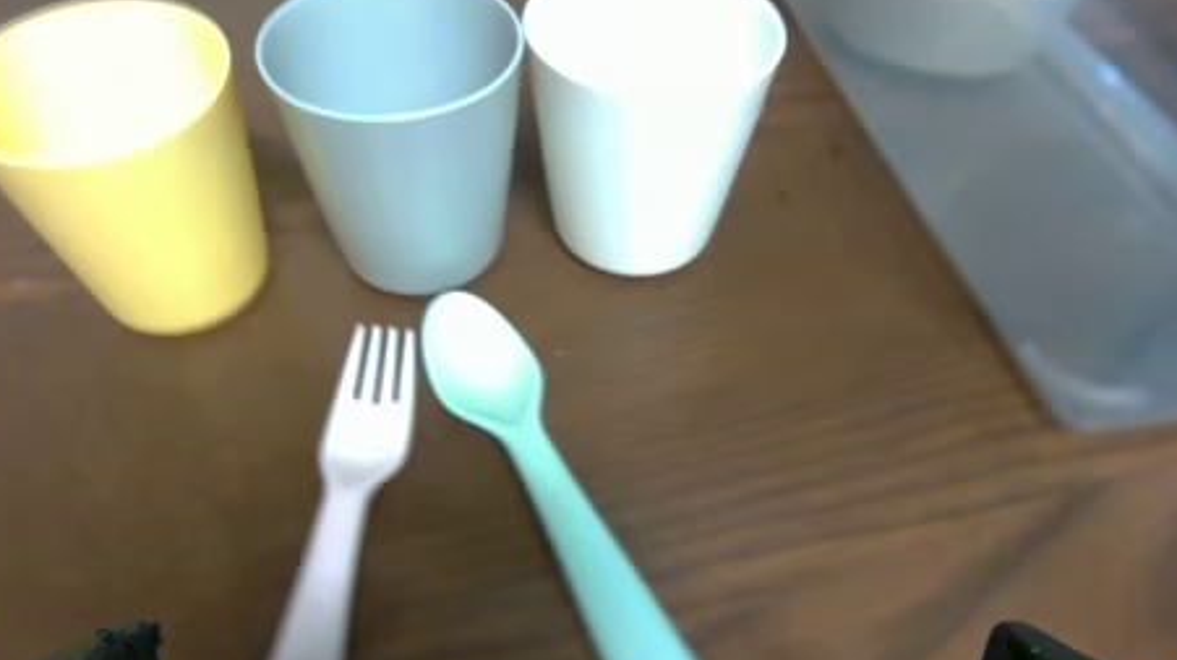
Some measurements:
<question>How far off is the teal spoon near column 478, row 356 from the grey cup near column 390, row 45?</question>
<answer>That's roughly 108 mm.</answer>
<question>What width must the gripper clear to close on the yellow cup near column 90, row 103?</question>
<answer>I'd estimate 72 mm.</answer>
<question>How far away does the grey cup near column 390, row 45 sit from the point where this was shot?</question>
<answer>The camera is 280 mm from the grey cup near column 390, row 45.</answer>
